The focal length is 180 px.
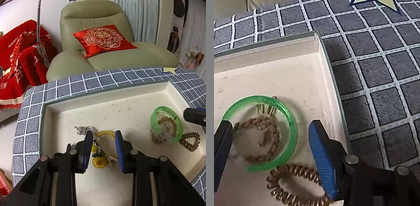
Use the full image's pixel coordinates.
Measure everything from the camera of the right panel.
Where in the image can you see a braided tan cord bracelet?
(265, 137)

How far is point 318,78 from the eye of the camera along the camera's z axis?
20.2 centimetres

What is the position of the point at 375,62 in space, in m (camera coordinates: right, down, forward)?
(0.071, -0.045, 0.208)

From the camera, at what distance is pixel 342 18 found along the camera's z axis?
24.1cm

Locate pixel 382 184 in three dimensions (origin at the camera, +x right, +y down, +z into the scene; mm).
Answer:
(33, 39, 77)

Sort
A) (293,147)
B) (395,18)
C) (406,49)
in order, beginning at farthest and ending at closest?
1. (395,18)
2. (406,49)
3. (293,147)

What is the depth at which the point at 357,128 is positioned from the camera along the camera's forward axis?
179mm

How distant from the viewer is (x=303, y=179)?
0.157 meters

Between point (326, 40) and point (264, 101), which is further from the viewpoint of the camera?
point (326, 40)

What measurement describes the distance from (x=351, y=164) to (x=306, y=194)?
0.086 meters

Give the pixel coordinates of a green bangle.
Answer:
[292, 122]

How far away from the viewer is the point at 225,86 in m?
0.203

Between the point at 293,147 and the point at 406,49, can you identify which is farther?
the point at 406,49

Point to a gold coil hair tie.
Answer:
[298,190]

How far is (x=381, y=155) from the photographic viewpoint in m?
0.166

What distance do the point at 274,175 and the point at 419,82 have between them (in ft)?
0.606

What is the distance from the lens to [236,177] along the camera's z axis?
6.25 inches

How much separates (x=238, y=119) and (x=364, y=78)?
145 millimetres

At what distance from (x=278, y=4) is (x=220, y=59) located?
0.143 meters

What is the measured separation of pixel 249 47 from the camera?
18.9 cm
